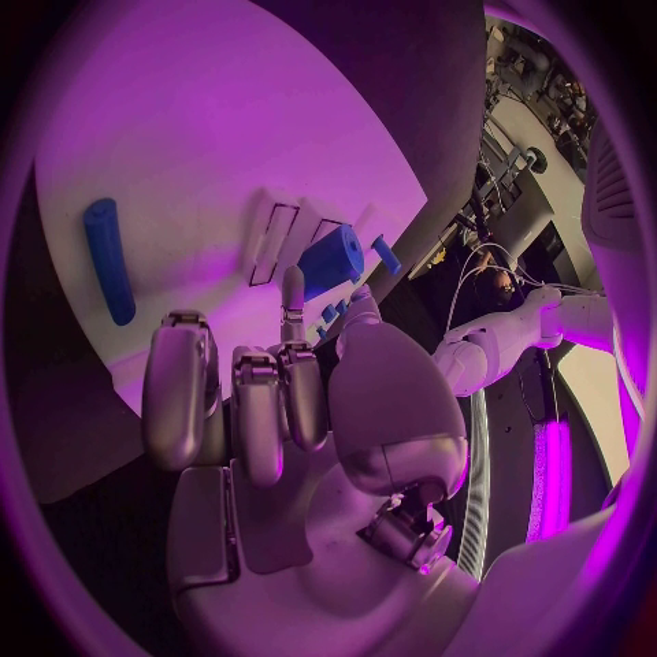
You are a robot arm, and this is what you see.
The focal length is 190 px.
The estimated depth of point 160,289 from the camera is 3.3in.
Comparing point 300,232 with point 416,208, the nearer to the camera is point 300,232.
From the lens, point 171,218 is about 2.5in away.
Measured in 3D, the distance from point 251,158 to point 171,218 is 1.7in.
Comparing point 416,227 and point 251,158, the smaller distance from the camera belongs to point 251,158.
